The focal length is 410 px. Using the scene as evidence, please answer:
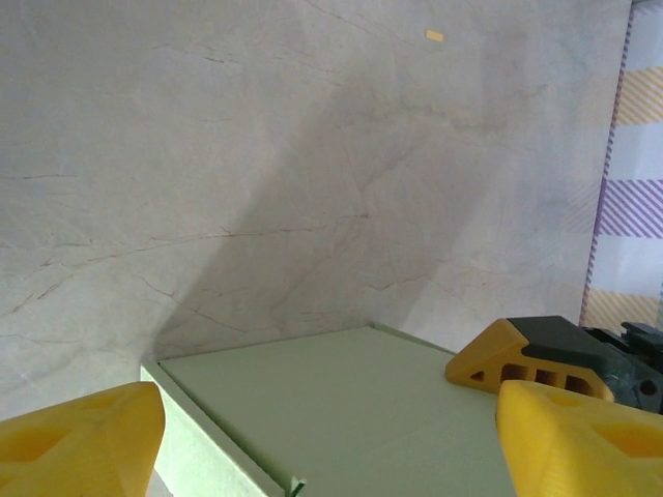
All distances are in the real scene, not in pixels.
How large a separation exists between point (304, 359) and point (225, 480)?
82 mm

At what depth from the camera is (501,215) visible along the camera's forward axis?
38.5 centimetres

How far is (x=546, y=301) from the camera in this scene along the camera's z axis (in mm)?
487

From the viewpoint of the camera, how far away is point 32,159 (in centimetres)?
14.2

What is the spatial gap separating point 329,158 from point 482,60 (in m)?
0.19

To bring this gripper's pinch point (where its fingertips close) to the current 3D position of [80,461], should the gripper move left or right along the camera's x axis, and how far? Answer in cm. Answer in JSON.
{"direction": "left", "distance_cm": 4.0}

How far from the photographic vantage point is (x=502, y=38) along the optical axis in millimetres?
351

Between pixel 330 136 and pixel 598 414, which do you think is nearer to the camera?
pixel 598 414

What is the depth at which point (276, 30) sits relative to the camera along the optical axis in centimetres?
20.1

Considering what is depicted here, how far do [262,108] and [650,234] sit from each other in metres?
0.65

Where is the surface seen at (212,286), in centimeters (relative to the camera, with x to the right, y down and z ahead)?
(-5.4, 1.7, 19.4)

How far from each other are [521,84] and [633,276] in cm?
41.0

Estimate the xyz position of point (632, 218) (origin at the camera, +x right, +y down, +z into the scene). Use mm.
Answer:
(471, -48, 618)

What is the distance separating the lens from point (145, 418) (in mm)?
86

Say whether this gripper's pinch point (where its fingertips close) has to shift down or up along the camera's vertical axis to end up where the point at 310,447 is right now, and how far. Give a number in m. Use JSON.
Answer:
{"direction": "down", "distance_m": 0.025}

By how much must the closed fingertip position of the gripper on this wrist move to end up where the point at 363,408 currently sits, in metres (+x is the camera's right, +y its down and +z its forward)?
(0.013, 0.024, 0.059)

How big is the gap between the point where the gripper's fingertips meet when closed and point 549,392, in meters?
0.05

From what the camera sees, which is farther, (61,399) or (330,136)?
(330,136)

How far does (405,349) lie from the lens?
0.23 m

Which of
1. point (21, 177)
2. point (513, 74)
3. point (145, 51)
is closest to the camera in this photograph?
point (21, 177)

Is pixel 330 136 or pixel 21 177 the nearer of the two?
pixel 21 177

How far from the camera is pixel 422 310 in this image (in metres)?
0.31

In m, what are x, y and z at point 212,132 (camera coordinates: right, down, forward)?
(-0.052, -0.054, 0.186)

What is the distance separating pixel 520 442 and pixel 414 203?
0.22 metres

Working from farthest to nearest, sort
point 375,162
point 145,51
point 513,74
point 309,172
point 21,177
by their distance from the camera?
point 513,74, point 375,162, point 309,172, point 145,51, point 21,177

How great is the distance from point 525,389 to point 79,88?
0.566ft

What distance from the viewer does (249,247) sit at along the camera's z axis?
0.20 metres
